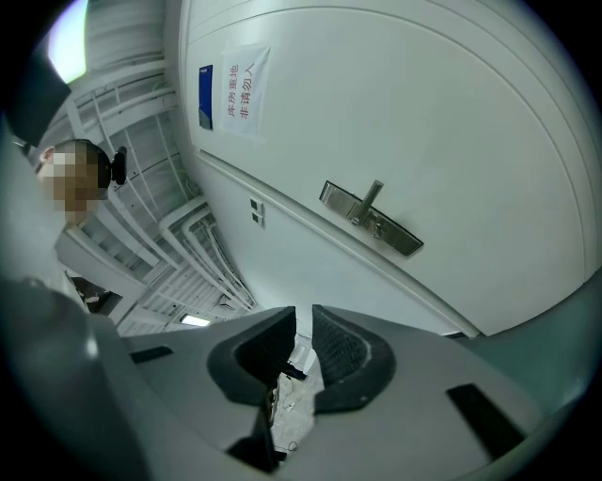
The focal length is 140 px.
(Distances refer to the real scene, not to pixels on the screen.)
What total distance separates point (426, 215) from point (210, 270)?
8.287ft

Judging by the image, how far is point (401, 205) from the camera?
0.347m

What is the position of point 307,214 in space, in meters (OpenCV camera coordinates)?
(0.021, -0.102, 0.608)

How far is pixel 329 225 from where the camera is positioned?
58.0cm

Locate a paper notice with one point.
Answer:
(239, 90)

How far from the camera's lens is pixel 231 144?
0.546 meters

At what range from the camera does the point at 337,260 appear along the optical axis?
0.726m

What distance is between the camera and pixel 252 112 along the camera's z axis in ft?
1.285

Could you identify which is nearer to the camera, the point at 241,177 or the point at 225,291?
the point at 241,177

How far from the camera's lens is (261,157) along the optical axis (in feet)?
1.674

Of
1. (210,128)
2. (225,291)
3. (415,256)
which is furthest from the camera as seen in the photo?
(225,291)

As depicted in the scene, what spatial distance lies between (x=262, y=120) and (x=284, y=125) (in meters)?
0.096

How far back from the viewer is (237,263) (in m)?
2.166

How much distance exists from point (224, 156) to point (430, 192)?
33.94 inches

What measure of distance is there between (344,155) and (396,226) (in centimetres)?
26.1

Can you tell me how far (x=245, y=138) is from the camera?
1.606ft

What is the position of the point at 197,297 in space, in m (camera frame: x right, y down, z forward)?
(-2.080, 1.171, 2.335)

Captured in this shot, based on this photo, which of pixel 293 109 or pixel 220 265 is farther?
pixel 220 265
